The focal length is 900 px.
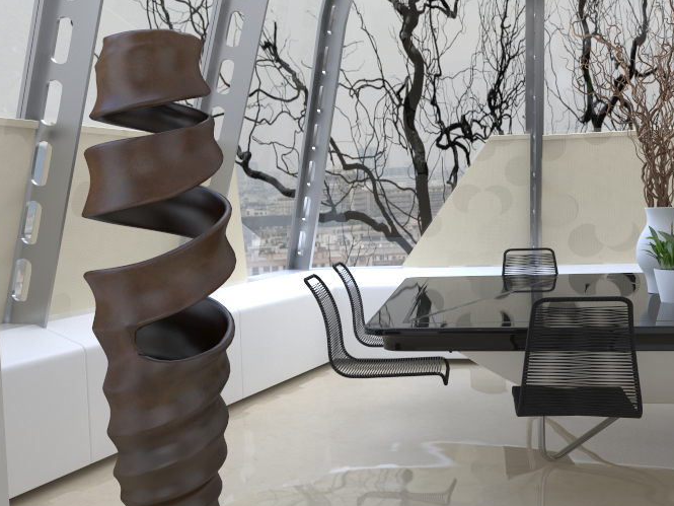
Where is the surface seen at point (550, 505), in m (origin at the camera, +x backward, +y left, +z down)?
(-3.76, -0.88, 1.04)

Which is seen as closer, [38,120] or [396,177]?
[38,120]

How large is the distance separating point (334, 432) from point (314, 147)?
9.69 ft

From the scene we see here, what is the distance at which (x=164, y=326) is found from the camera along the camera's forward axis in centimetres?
311

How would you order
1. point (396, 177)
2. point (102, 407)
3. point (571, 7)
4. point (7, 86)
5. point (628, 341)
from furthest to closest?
point (396, 177), point (571, 7), point (102, 407), point (7, 86), point (628, 341)

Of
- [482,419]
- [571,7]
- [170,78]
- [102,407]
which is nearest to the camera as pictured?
[170,78]

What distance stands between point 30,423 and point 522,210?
14.7ft

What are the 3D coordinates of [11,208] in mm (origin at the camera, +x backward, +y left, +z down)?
(-4234, 1567, -216)

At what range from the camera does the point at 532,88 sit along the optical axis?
6.93m

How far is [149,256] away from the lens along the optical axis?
216 inches

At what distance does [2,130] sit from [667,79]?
3.24m

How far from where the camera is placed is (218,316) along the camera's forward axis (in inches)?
119

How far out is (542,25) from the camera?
22.2 feet

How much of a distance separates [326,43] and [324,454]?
11.7 feet

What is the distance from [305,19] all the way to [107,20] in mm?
2304

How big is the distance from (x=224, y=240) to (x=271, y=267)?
4437 mm

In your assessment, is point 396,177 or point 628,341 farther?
point 396,177

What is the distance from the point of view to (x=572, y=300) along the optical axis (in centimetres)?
322

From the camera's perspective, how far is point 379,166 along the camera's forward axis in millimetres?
7311

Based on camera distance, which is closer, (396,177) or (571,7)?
(571,7)

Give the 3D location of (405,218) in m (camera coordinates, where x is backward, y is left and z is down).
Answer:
(-7.43, -0.56, -0.28)

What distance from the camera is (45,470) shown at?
3976 mm

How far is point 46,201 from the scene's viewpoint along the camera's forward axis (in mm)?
4278
